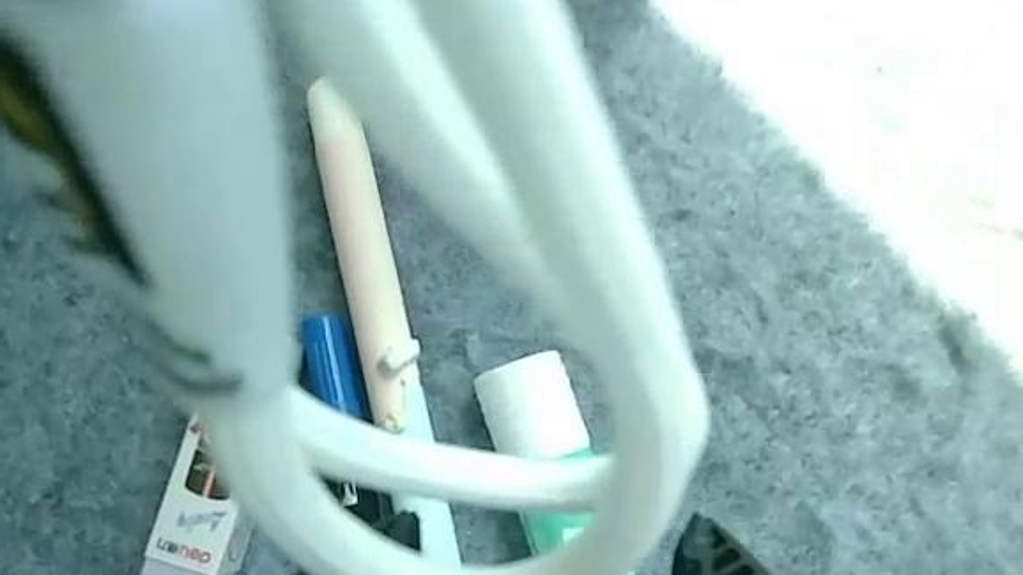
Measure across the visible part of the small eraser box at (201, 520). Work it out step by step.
Actual span ≈ 1.9 cm
Endpoints: (160, 507), (249, 536)
Apparent span = sqrt((249 - 160)^2 + (536 - 507)^2) = 94 px
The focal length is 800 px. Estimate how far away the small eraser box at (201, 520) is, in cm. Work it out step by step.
Depth = focal length * actual span / apparent span = 800 * 1.9 / 94 = 16.2 cm
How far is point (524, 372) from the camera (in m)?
0.164
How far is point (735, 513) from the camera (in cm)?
18.2
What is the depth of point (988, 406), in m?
0.187
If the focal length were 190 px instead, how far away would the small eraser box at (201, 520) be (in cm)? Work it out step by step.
Depth = focal length * actual span / apparent span = 190 * 1.9 / 94 = 3.8 cm
